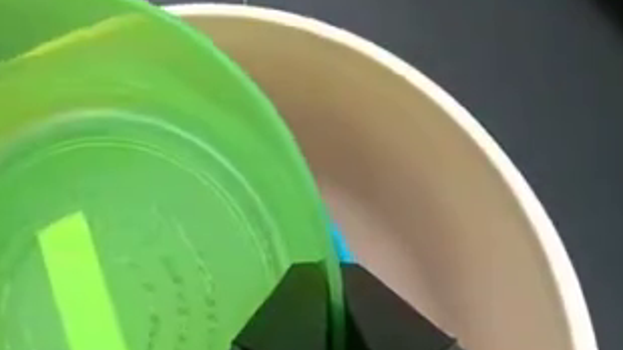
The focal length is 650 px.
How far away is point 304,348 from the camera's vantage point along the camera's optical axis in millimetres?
74

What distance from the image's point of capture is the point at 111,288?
0.137 m

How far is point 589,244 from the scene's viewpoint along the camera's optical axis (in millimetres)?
259

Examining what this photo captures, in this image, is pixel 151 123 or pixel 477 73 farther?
pixel 477 73

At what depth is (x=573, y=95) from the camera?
0.895 ft

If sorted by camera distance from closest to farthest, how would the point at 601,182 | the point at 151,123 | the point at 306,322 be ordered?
the point at 306,322, the point at 151,123, the point at 601,182

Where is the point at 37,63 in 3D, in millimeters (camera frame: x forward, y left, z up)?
(130, 57, 23)

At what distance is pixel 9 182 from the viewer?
14.0 centimetres

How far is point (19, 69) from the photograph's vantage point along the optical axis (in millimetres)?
131

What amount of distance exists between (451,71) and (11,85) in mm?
190

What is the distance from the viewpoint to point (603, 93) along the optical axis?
0.272 m

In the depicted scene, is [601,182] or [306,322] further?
[601,182]

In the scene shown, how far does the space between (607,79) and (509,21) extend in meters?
0.045

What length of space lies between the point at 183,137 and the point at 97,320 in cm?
4.4

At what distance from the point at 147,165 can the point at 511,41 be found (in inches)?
7.55

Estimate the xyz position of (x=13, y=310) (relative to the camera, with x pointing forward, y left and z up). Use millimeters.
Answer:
(138, 66, -30)

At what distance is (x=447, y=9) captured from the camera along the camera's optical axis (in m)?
0.285

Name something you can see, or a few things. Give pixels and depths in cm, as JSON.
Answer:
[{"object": "green bowl", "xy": [7, 260], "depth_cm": 14.0}]
